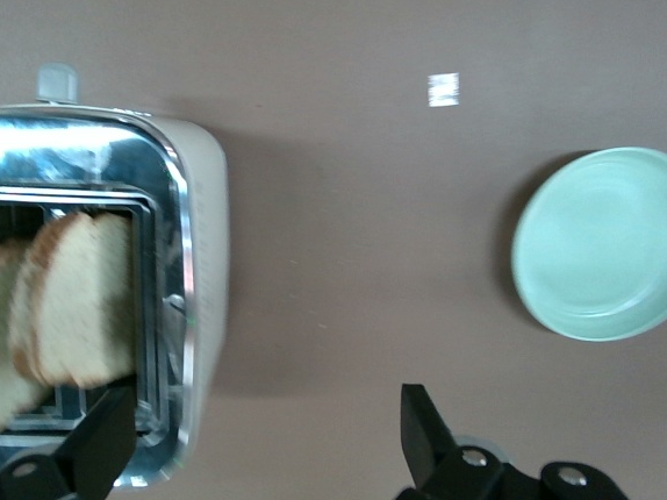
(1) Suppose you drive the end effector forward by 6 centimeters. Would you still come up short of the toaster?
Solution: yes
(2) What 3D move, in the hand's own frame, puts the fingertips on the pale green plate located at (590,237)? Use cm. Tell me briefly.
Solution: Move 30.9 centimeters right, 2.4 centimeters up and 29.7 centimeters forward.
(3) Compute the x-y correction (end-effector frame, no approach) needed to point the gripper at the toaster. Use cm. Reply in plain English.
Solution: 15.0 centimeters left and 8.7 centimeters up to line up with the toaster.
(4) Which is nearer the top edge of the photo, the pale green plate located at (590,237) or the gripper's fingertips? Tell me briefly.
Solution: The pale green plate located at (590,237) is closer to the top edge than the gripper's fingertips.
